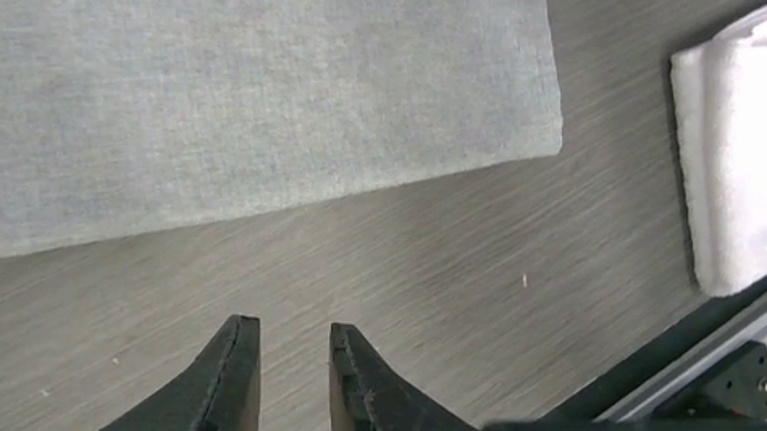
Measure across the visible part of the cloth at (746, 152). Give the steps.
True span ≈ 18.5 cm
Edges: (746, 16), (746, 286)
Apparent span = 286 - 16 = 270 px
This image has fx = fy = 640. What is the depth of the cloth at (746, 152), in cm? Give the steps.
Depth = focal length · true span / apparent span = 640 · 18.5 / 270 = 43.9 cm
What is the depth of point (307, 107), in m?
0.326
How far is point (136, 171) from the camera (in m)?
0.293
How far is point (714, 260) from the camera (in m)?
0.447
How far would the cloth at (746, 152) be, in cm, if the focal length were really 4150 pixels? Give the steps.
Depth = focal length · true span / apparent span = 4150 · 18.5 / 270 = 284.4 cm
